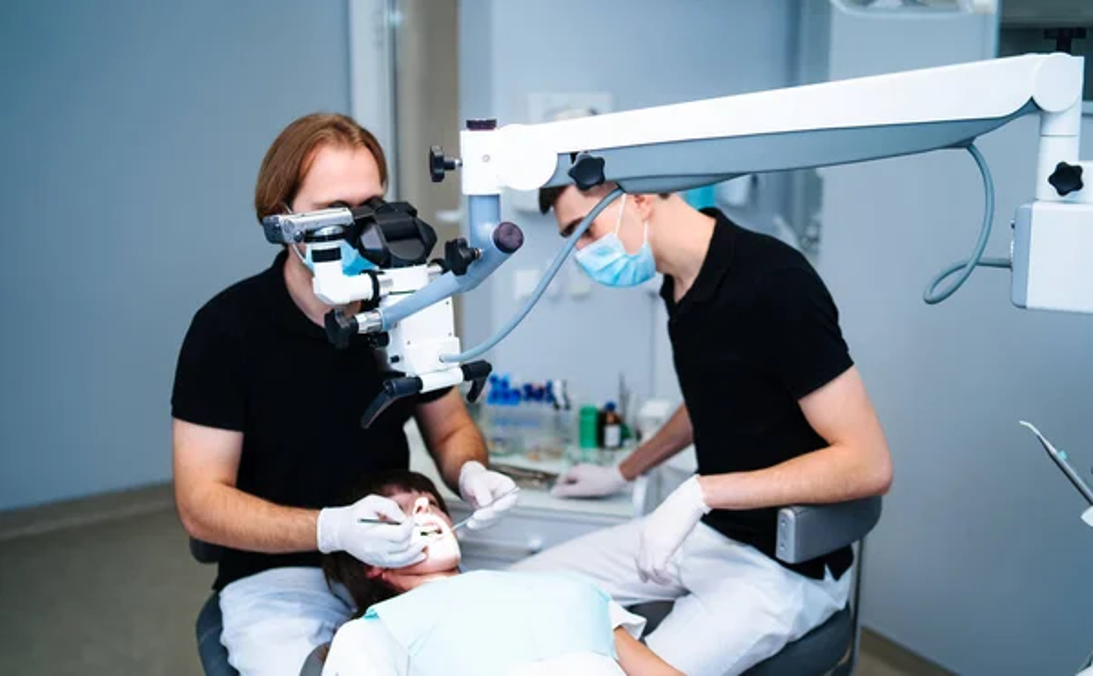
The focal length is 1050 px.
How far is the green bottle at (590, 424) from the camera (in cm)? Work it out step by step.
Edges: (589, 405), (588, 449)
Actual size ≈ 10.6 cm
Apparent size = √((589 - 588)² + (449 - 405)²) = 44 px
Distance = focal length × actual size / apparent size = 1050 × 10.6 / 44 = 253.0 cm
